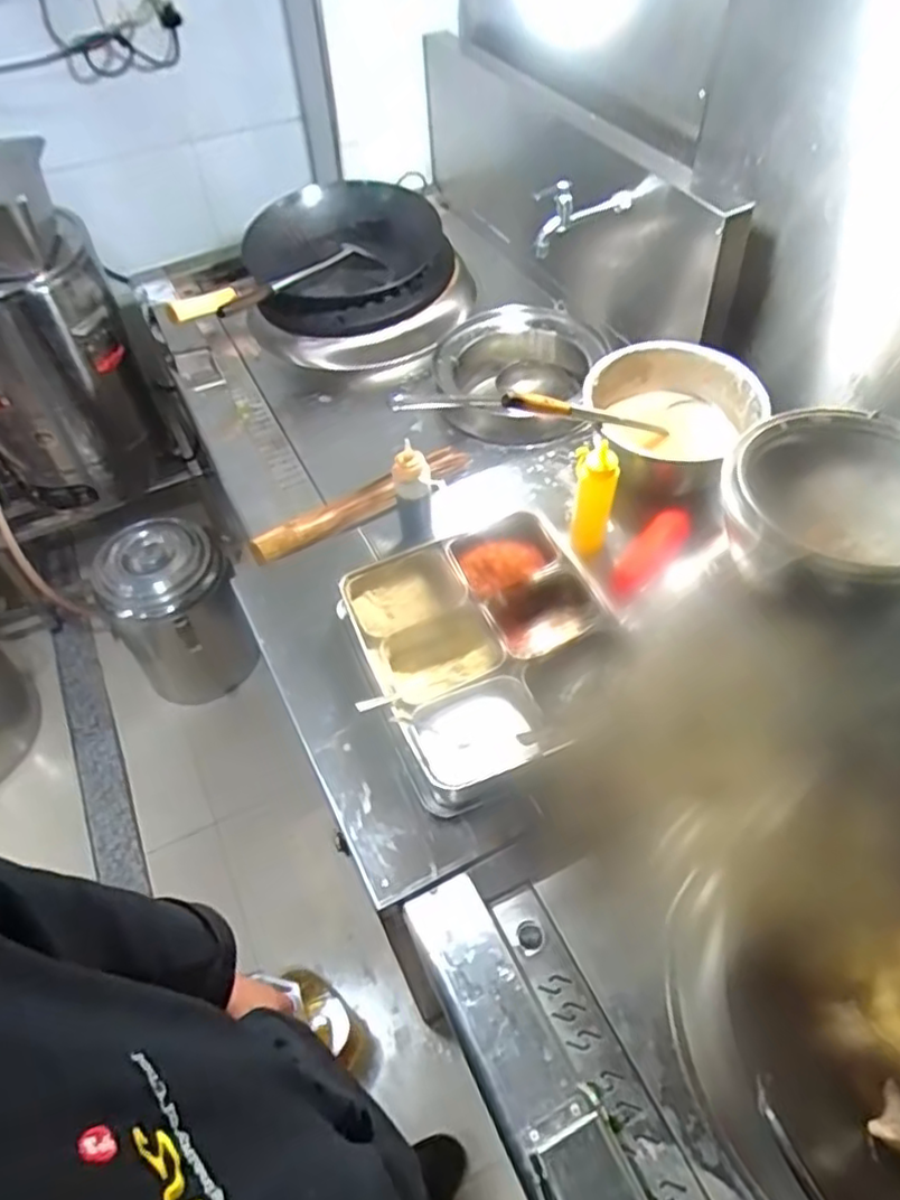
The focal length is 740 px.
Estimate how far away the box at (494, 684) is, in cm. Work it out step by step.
Opposite edges: (356, 709), (576, 558)
True span ≈ 32.2 cm
Span in the image = √((576 − 356)² + (709 − 558)²) = 267 px
Distance = focal length × true span / span in the image = 740 × 32.2 / 267 = 89.2 cm
